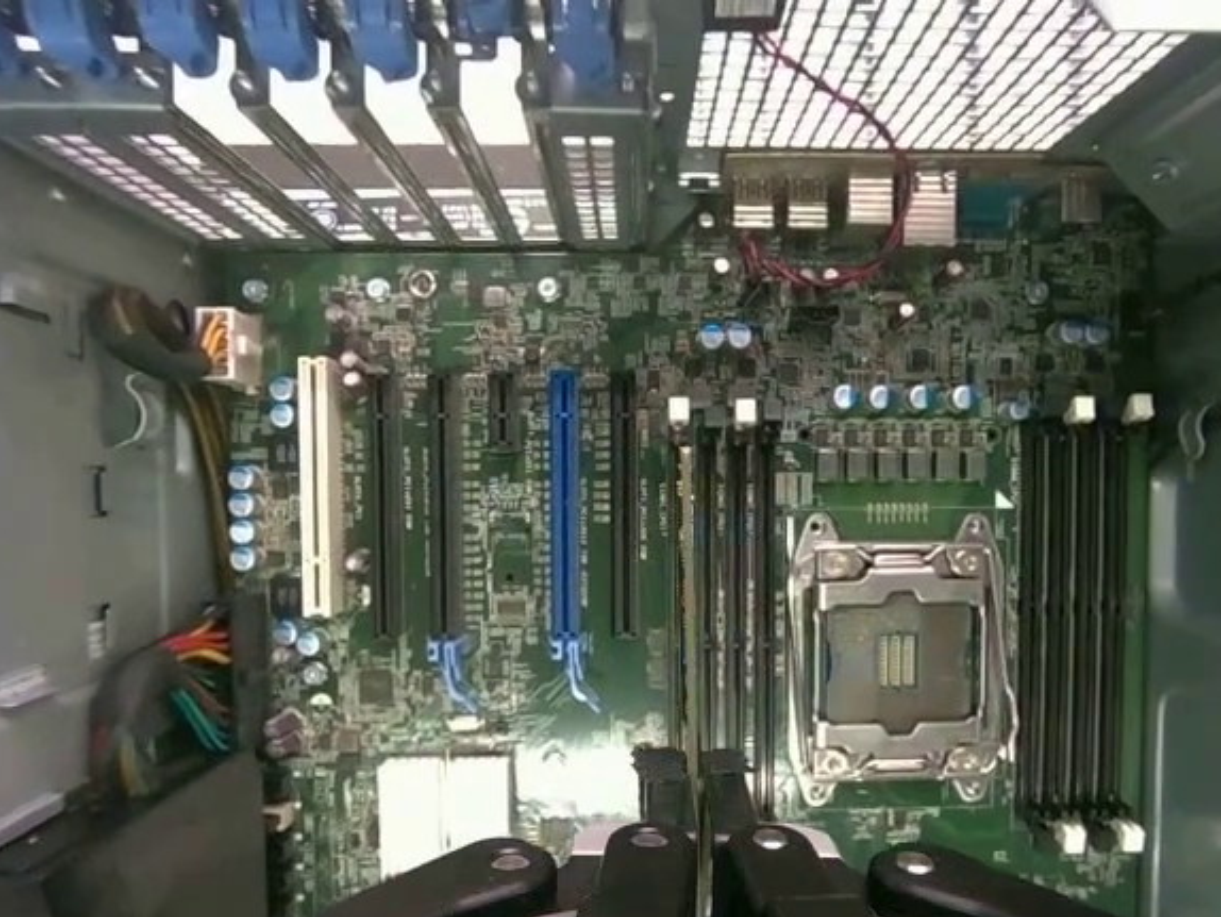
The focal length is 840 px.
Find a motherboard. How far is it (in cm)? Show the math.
Position in the image: (577, 511)
Opposite edges: (235, 560), (1143, 560)
Apparent size = 1143 − 235 = 908 px
Real size ≈ 31.6 cm
Distance from the camera = focal length × real size ÷ apparent size = 840 × 31.6 ÷ 908 = 29.2 cm
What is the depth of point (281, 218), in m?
0.253
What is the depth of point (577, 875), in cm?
10.7
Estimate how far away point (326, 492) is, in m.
0.274
